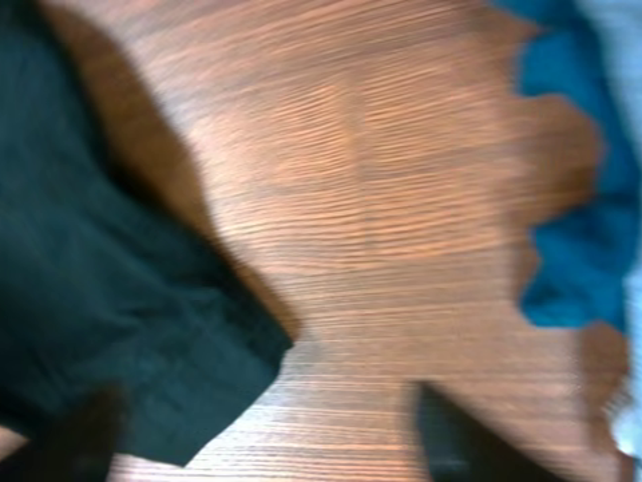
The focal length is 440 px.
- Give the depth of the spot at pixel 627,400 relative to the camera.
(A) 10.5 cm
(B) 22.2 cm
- B
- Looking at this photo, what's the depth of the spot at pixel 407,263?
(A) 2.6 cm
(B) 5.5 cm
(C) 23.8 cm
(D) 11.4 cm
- C
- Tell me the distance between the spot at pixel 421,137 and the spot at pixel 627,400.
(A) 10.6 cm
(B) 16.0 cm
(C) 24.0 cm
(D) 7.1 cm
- B
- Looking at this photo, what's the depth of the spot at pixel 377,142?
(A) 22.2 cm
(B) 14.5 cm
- A
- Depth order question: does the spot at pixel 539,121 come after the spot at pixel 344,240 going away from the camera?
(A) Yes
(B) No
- B
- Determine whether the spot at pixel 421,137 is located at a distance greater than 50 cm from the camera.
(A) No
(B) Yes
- A
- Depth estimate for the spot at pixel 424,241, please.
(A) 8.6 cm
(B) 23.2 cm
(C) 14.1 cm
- B
